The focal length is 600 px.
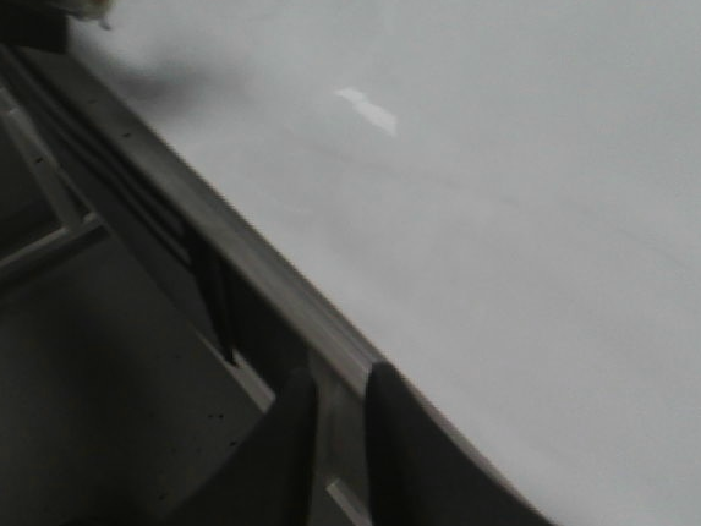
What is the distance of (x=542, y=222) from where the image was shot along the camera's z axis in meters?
0.20

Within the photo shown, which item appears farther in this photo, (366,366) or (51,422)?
(51,422)

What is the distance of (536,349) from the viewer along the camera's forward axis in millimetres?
201

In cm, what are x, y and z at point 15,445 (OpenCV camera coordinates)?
(-62.7, 34.2, 113.7)

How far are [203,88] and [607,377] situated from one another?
20.5cm

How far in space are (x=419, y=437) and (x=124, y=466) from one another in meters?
1.16

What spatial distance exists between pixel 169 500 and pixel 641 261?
1072 mm

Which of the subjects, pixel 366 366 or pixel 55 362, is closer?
pixel 366 366

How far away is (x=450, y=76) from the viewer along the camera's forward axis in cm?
21.2

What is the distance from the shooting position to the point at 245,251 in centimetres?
25.7

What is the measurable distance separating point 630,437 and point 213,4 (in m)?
0.24

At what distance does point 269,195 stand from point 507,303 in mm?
110

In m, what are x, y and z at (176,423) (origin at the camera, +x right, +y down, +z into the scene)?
(-0.326, 0.301, 1.135)

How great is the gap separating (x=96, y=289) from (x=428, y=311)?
1190 millimetres

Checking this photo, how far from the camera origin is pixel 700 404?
0.18m

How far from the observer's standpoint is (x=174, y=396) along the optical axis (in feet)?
3.79

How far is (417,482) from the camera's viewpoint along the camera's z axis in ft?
0.25

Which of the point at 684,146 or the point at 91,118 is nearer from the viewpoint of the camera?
the point at 684,146

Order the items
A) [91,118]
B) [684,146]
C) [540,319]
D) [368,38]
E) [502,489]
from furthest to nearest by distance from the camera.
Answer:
1. [91,118]
2. [368,38]
3. [540,319]
4. [684,146]
5. [502,489]

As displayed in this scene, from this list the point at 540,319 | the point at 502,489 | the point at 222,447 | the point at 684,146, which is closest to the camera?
the point at 502,489

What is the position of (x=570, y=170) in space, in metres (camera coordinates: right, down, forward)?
(0.070, -0.030, 0.192)

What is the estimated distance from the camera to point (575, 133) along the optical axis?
7.52 inches

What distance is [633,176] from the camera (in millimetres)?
183
